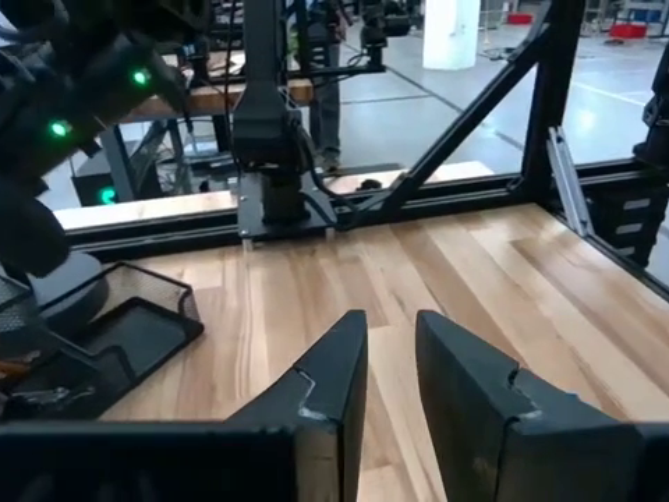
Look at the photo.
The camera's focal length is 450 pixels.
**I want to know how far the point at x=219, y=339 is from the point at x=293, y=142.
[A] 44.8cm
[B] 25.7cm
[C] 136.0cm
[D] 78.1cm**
B

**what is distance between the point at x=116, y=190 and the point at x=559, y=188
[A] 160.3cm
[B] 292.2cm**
A

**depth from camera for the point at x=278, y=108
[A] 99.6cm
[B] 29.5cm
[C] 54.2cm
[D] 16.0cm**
C

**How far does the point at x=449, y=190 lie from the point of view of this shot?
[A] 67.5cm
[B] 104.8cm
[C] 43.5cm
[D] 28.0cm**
A

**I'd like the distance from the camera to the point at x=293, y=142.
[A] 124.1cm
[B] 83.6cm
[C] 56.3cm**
C

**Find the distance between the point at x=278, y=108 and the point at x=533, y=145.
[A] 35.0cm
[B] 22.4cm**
A

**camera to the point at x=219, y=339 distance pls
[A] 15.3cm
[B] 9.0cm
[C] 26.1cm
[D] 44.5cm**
D

